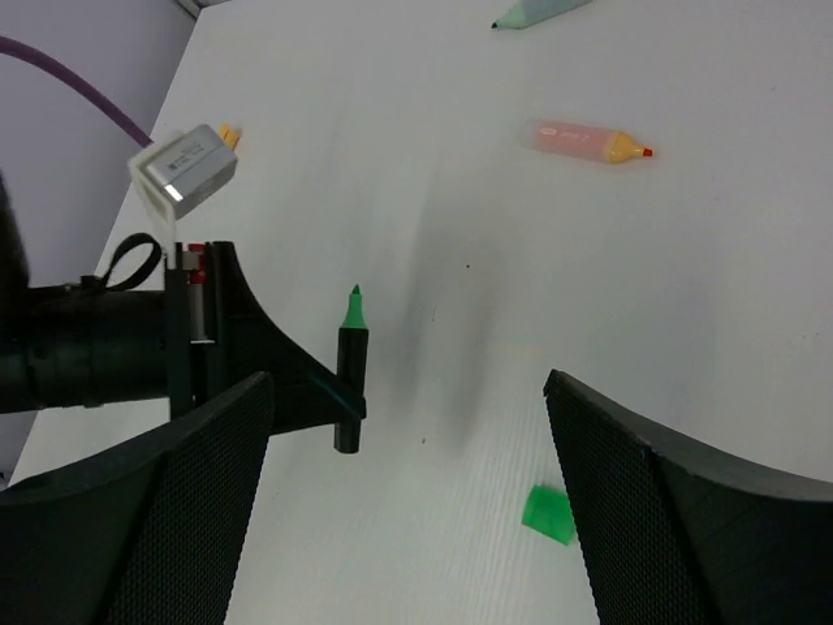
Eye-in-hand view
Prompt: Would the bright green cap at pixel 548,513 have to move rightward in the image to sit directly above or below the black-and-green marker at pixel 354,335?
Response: No

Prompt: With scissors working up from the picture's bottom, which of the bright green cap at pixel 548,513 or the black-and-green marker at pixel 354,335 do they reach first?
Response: The bright green cap

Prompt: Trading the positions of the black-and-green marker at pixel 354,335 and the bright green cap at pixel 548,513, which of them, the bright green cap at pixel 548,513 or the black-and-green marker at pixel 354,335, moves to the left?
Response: The bright green cap

